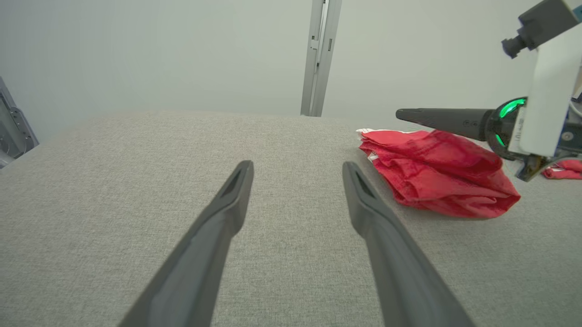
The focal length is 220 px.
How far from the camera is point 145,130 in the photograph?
1.230 ft

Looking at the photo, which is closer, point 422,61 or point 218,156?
point 218,156

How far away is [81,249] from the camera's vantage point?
0.633 ft

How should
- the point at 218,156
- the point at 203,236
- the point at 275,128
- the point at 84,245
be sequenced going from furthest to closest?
the point at 275,128
the point at 218,156
the point at 84,245
the point at 203,236

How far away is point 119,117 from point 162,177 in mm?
252

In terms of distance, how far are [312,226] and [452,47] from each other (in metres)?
0.839

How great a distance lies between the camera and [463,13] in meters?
0.669

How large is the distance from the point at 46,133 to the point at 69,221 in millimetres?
906

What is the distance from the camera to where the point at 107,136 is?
0.355 meters

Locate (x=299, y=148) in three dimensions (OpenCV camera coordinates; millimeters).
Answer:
(13, -13, 355)

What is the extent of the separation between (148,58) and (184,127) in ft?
1.528

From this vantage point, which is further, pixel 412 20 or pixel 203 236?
pixel 412 20

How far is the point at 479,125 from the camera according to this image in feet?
0.698

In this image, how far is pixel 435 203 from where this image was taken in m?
0.242

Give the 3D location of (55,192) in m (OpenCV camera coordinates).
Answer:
(-0.275, 0.043, 0.244)

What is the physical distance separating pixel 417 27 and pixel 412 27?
0.67 inches

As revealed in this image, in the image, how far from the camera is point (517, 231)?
0.254m

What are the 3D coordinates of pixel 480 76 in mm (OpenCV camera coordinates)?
(693, -292, 788)

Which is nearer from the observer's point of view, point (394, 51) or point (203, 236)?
point (203, 236)

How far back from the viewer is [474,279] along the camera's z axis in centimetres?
20.4

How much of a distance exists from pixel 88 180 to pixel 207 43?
557 mm

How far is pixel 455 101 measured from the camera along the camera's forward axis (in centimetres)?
83.6

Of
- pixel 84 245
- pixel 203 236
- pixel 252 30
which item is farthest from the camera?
pixel 252 30
